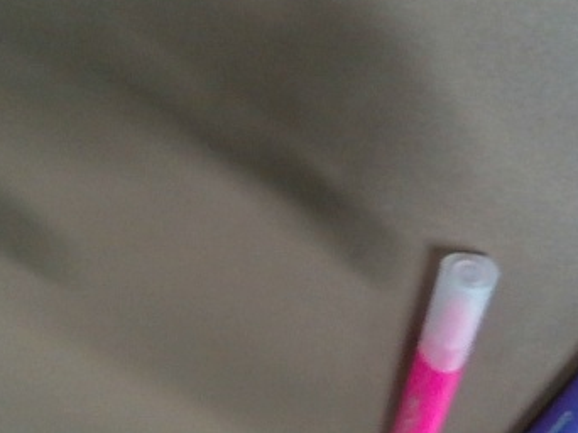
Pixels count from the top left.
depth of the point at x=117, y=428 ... 9.5 in
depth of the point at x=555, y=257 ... 6.8 in
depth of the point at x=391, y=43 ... 5.4 in
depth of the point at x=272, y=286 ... 7.4 in
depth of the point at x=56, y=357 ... 8.5 in
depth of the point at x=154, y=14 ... 5.5 in
